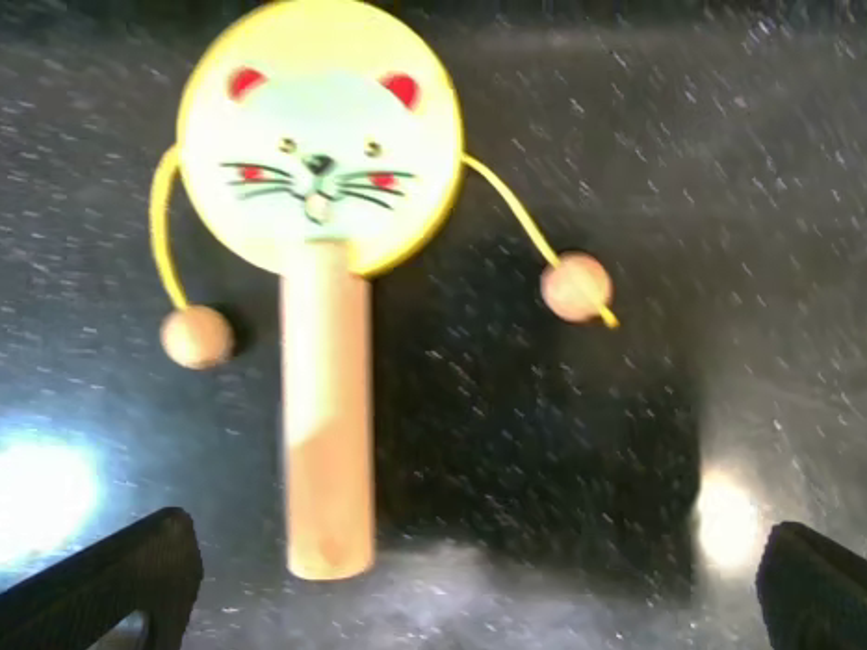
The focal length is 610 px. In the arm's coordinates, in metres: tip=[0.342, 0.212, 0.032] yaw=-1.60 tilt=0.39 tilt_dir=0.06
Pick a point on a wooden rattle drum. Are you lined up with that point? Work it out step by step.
Wooden rattle drum: at (320, 158)
Where the gripper would land: (485, 486)
Gap right in the image ≈ -0.030 m
Gap up in the image ≈ 0.060 m
Image right, in the arm's axes = (cos(yaw), sin(yaw)) = (cos(-1.60), sin(-1.60)) = (-0.029, -1.000)
Image up, in the arm's axes = (-sin(yaw), cos(yaw)) = (1.000, -0.029)
Move = gap right · image right + gap up · image up = -0.030 · (-0.029, -1.000) + 0.060 · (1.000, -0.029) = (0.061, 0.028) m
Target = tip + move = (0.342, 0.212) + (0.061, 0.028) = (0.403, 0.240) m
Length of the move = √(0.061² + 0.028²) = 0.067 m
Lined up (within 0.02 m)? 0.067 ≥ 0.02, so no
